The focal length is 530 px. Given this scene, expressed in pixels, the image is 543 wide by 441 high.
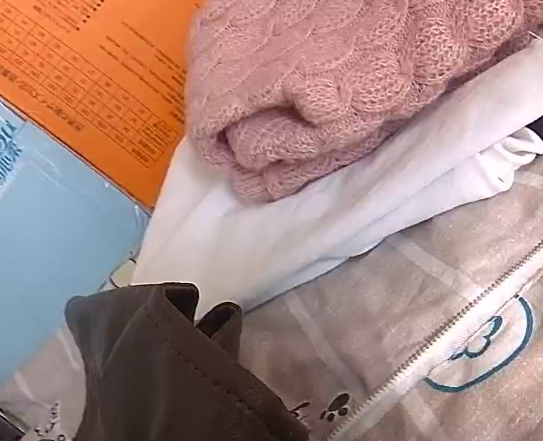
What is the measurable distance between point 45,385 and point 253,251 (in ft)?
0.651

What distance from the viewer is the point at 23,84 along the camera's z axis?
1.300ft

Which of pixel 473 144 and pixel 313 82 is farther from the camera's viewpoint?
pixel 313 82

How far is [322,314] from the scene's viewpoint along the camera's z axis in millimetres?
195

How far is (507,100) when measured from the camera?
6.55 inches

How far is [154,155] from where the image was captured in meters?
0.447

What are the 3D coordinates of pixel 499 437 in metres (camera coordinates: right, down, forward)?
(0.057, 0.048, 0.112)

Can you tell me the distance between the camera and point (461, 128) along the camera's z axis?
0.175m

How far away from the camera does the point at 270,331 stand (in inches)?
8.29

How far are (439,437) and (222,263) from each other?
136 millimetres

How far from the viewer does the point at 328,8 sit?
21.8cm

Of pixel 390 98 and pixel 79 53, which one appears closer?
pixel 390 98

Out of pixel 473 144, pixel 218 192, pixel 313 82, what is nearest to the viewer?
pixel 473 144

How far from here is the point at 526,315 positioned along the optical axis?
0.431 feet

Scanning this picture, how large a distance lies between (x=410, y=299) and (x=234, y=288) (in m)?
0.084

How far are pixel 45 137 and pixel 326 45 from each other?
0.804ft

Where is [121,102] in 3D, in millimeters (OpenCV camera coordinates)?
(-121, -102, 427)

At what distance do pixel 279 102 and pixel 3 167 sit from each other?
0.240m

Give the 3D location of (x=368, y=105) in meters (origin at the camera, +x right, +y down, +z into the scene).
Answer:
(0.036, -0.042, 0.188)

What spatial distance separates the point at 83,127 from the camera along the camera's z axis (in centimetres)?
42.2

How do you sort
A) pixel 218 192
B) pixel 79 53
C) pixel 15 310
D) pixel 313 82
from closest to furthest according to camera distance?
pixel 313 82 → pixel 218 192 → pixel 15 310 → pixel 79 53

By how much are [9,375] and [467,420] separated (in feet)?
1.097

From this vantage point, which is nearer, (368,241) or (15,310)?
(368,241)
